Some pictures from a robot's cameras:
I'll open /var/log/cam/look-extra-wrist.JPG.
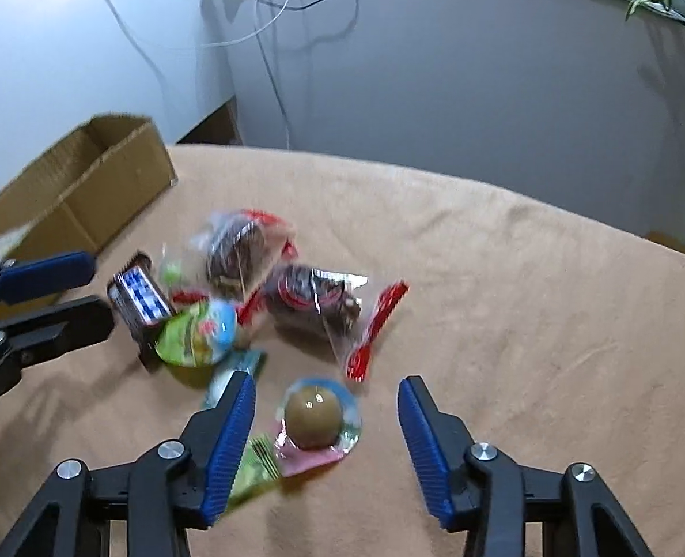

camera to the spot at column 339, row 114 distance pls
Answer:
I'd say 67.1 centimetres.
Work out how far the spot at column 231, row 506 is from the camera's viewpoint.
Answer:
I'd estimate 13.1 centimetres.
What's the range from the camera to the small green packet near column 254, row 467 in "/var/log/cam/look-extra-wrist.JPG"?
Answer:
The depth is 14.0 centimetres.
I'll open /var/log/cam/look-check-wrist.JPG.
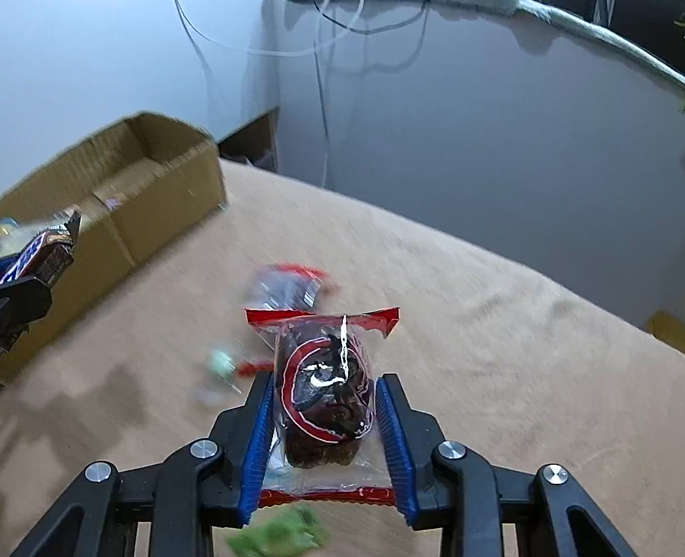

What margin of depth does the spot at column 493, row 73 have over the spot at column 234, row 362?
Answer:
27.1 centimetres.
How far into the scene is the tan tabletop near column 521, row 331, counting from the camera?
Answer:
That's 21.7 centimetres.
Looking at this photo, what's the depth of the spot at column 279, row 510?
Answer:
Looks like 14.6 centimetres.
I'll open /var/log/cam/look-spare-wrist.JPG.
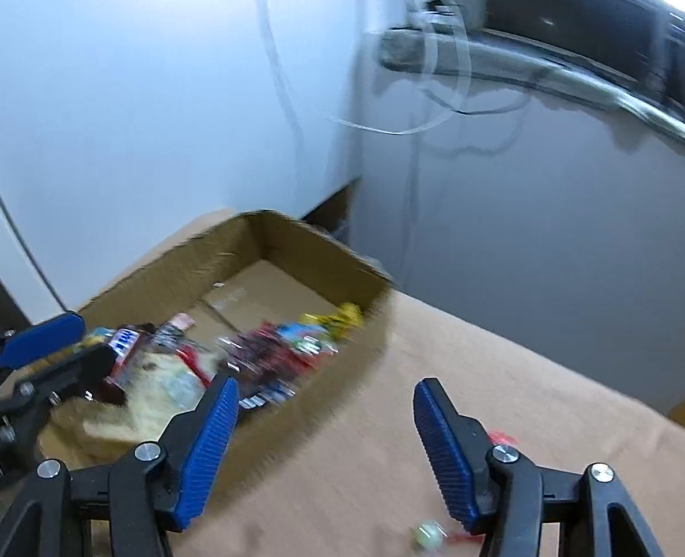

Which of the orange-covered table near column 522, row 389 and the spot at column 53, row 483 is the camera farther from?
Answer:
I'd go with the orange-covered table near column 522, row 389.
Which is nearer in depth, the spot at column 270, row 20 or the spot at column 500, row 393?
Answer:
The spot at column 500, row 393 is closer.
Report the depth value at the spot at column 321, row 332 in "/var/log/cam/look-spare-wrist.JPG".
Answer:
26.2 centimetres, roughly.
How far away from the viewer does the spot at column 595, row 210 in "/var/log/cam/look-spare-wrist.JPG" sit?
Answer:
That's 49.0 centimetres.
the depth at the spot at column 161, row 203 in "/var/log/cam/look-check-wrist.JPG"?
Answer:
It's about 22.9 centimetres away.
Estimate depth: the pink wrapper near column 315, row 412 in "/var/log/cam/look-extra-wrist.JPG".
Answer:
14.5 centimetres or so.
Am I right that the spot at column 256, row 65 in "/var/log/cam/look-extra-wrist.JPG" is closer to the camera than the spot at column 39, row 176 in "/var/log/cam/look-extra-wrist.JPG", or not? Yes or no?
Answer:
no
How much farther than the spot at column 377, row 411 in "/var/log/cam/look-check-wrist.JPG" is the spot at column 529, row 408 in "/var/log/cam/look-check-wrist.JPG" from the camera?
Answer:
That's about 8.4 centimetres.
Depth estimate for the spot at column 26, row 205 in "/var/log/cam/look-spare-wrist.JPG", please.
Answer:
Its depth is about 22.8 centimetres.
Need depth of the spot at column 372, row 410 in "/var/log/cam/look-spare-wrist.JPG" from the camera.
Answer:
The depth is 24.1 centimetres.
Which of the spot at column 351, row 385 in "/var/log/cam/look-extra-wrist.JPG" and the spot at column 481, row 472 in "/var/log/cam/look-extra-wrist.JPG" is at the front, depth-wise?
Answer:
The spot at column 481, row 472 in "/var/log/cam/look-extra-wrist.JPG" is nearer the lens.
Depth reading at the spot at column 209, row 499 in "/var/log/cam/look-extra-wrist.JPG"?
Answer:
Estimated at 6.3 centimetres.
